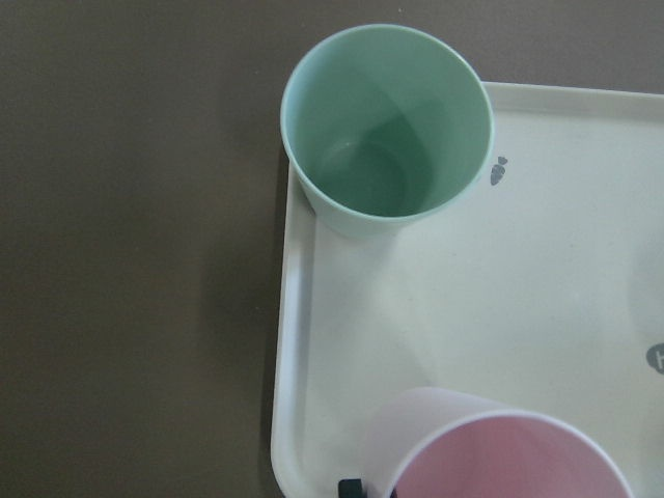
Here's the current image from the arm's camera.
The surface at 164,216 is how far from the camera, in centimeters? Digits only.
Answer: 25.0
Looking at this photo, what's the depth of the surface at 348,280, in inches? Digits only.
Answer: 9.8
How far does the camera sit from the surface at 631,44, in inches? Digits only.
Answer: 11.1
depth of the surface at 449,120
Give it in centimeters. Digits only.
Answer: 20.4
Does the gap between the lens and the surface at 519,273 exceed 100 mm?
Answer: Yes.
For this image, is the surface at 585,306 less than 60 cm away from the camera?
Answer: Yes.
